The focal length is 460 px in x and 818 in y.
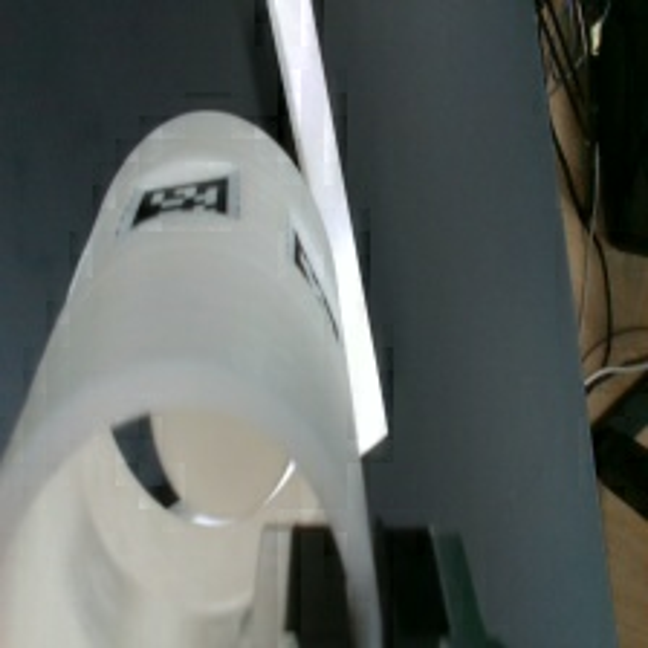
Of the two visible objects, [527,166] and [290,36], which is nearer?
[290,36]

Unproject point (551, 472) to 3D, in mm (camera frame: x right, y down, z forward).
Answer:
(174, 68, 359)

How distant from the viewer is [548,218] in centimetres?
34.0

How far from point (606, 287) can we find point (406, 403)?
118.5 centimetres

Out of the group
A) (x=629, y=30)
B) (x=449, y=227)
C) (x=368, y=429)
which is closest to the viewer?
(x=368, y=429)

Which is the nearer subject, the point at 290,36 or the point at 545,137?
the point at 290,36

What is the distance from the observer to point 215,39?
284 mm

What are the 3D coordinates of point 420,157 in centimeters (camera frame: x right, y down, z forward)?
(6.4, -6.3, 31.6)

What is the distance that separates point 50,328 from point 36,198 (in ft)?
0.15

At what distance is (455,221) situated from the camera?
325 millimetres

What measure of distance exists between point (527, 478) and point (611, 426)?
1.14m

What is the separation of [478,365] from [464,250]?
0.05 m

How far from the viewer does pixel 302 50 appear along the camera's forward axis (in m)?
0.26

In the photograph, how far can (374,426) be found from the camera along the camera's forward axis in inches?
11.51

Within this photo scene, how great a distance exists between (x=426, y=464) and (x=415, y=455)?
0.40 inches

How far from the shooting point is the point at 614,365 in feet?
4.26

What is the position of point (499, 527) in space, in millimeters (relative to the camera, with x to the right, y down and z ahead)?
(131, 91, 353)

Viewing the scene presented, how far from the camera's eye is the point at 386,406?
32.6 centimetres

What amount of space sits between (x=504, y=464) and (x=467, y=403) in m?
0.04

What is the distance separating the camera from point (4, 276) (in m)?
0.27

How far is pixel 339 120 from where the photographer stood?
30.3cm

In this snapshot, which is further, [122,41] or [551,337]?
[551,337]

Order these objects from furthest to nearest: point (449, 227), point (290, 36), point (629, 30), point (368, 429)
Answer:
1. point (629, 30)
2. point (449, 227)
3. point (368, 429)
4. point (290, 36)
